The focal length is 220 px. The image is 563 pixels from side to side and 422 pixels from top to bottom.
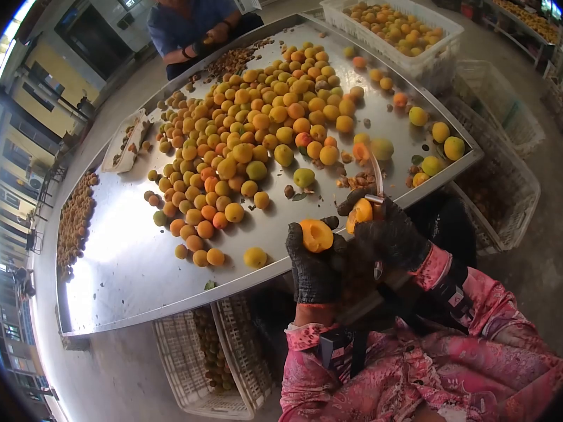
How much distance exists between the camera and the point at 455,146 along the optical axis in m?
0.34

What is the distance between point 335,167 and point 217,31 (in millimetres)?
771

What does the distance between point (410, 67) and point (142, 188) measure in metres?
0.97

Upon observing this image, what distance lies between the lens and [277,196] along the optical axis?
50.7cm

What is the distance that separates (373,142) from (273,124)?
0.846 feet

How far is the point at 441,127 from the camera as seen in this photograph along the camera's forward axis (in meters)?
0.37

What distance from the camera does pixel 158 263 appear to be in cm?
54.8

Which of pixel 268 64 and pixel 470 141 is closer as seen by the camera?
pixel 470 141

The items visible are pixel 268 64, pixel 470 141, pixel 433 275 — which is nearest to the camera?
pixel 433 275

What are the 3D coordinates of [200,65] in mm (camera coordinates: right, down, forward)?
(-391, -678, 794)

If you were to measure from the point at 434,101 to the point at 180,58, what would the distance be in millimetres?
1035

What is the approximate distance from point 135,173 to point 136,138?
15.2 centimetres

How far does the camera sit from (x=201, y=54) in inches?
28.30

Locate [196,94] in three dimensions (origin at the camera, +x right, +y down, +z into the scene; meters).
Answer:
(-0.368, -0.488, 0.768)

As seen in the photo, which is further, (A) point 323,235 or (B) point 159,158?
(B) point 159,158

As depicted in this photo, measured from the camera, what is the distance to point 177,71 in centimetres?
80.9

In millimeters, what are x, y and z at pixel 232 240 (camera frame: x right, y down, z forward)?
(-121, 72, 517)

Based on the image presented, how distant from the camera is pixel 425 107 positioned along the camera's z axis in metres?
0.43

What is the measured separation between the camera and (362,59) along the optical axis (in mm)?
516

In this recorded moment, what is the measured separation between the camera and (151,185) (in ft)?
2.29

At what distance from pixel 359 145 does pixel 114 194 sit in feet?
3.09

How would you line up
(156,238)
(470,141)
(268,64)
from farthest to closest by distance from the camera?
(268,64), (156,238), (470,141)

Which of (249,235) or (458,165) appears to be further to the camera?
(249,235)
